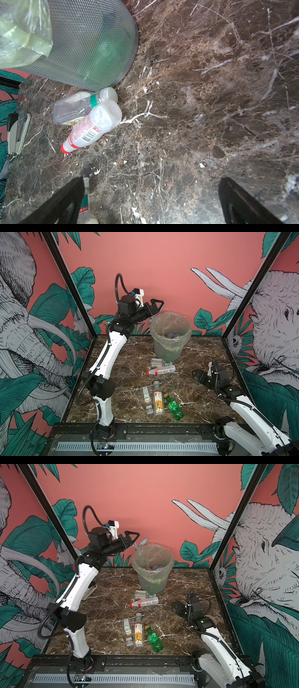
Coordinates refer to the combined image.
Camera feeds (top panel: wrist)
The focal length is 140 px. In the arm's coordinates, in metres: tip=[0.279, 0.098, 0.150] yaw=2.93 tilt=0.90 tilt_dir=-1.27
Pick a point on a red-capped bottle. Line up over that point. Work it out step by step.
Red-capped bottle: at (92, 126)
Going straight down, the gripper lands at: (196, 165)
Offset right in the picture ~ -0.173 m
Offset up in the picture ~ 0.063 m
Picture right, in the arm's axes = (cos(yaw), sin(yaw)) = (cos(2.93), sin(2.93)) = (-0.978, 0.210)
Picture up, in the arm's axes = (-sin(yaw), cos(yaw)) = (-0.210, -0.978)
Move = offset right * picture right + offset up * picture up = -0.173 * (-0.978, 0.210) + 0.063 * (-0.210, -0.978) = (0.156, -0.098) m
Goal = tip + move = (0.279, 0.098) + (0.156, -0.098) = (0.435, 0.000) m
Distance to move = sqrt(0.156**2 + (-0.098)**2) = 0.184 m
Lined up before the move (within 0.02 m)? 0.184 >= 0.02, so no
